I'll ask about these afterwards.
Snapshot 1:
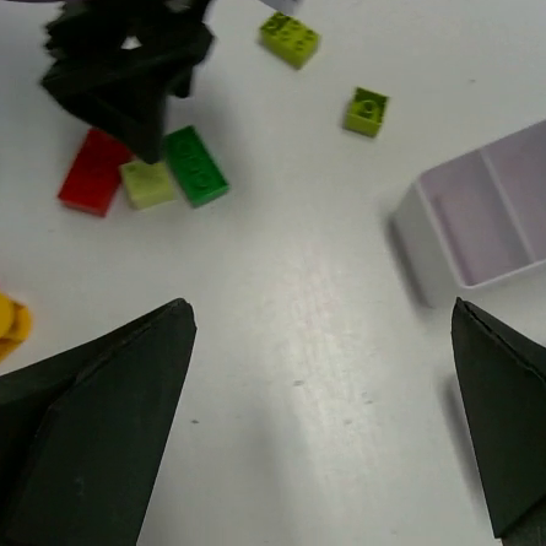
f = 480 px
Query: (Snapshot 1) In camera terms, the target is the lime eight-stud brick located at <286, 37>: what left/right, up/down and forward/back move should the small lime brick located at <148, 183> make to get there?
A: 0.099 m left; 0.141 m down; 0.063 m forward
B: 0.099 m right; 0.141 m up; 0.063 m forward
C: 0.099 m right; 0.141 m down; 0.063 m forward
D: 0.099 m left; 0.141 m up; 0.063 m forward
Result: B
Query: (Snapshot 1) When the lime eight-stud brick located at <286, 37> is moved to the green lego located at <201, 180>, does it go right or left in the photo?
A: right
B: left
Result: B
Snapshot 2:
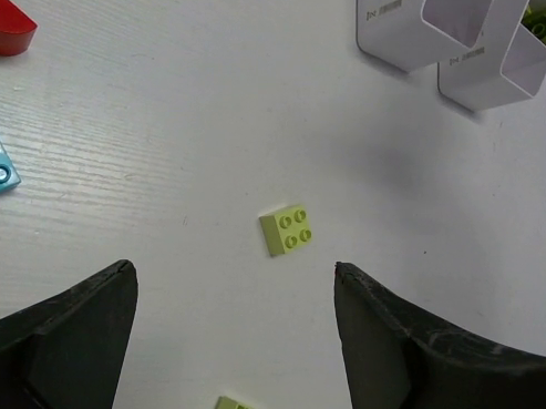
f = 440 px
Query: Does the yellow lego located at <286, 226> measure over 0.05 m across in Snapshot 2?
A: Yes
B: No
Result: B
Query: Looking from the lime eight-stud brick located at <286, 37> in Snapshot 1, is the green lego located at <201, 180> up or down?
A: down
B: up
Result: A
